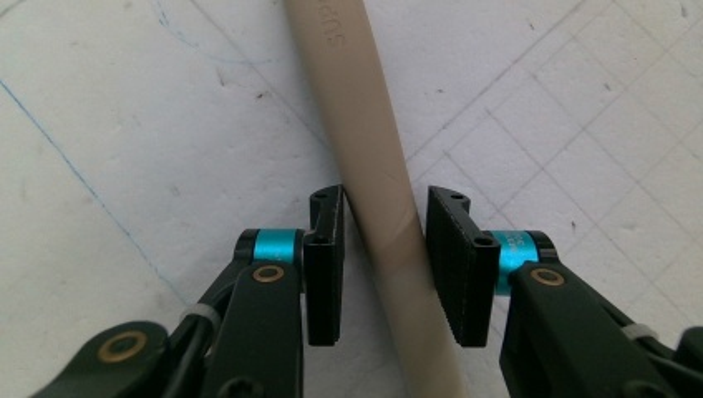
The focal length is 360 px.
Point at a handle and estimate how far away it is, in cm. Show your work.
Pixel: (377, 191)
Edges: (352, 205), (411, 188)
Size in pixels = sqrt((411 - 352)**2 + (205 - 188)**2) = 61 px
True size ~ 1.5 cm
Distance = focal length * true size / size in pixels = 360 * 1.5 / 61 = 8.9 cm
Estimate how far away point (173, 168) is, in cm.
11.3
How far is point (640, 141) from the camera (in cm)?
11.4
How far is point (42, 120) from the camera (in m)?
0.115
